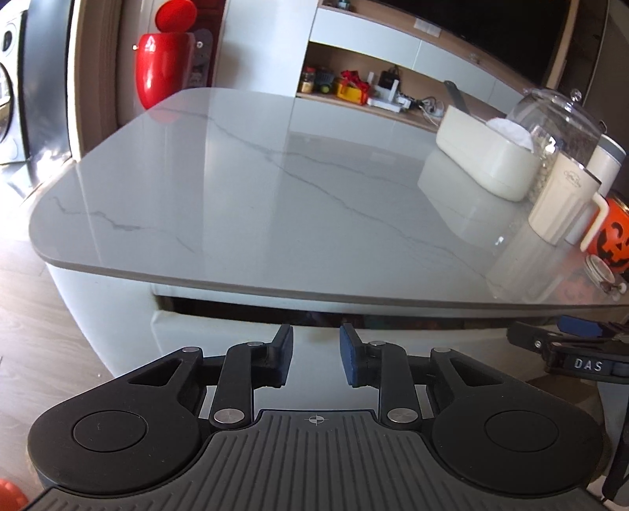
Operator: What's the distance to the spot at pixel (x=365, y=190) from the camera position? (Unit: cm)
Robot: 31.2 cm
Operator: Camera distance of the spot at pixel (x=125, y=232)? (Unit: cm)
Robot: 18.2 cm
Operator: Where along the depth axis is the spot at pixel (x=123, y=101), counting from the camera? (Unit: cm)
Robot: 109.9 cm
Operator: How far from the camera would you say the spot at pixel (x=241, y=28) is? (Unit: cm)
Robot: 108.9 cm
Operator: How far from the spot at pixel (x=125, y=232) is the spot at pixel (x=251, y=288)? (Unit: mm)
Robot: 106 mm
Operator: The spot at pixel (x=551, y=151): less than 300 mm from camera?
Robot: No
